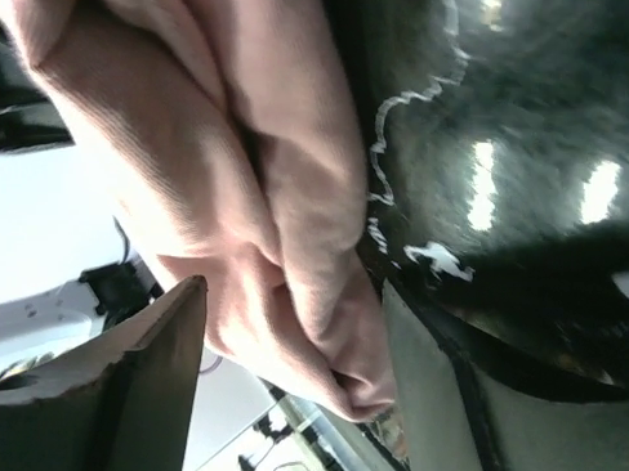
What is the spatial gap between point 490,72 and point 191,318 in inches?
3.55

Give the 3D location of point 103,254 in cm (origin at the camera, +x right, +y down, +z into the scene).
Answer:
(-40.3, 3.6, 95.4)

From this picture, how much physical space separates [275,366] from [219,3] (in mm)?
119

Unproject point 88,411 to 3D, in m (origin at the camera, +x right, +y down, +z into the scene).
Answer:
(-0.030, 0.024, 0.067)

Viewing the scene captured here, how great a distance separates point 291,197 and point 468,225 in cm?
4.2

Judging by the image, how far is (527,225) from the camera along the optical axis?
86mm

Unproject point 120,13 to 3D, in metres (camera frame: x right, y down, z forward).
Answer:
(-0.034, -0.039, 0.086)

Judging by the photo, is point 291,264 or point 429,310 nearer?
point 429,310

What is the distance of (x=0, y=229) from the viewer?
79.5 cm

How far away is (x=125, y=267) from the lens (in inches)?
23.83

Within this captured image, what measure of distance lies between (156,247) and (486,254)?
90mm

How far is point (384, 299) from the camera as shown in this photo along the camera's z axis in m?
0.155

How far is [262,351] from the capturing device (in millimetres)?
170

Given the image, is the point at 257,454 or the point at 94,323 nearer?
the point at 94,323

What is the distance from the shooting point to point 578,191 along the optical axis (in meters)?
0.072

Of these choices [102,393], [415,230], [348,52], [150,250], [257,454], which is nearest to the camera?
[102,393]

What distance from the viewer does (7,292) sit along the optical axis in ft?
2.851

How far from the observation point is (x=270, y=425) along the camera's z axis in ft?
8.272

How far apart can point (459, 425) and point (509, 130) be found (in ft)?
0.156

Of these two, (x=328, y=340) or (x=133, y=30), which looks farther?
(x=328, y=340)

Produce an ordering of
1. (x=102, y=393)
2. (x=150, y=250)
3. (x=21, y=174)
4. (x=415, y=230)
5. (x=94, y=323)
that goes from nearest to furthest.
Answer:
(x=102, y=393), (x=415, y=230), (x=150, y=250), (x=94, y=323), (x=21, y=174)

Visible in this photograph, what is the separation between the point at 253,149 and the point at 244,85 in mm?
20

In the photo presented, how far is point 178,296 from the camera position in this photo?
125mm
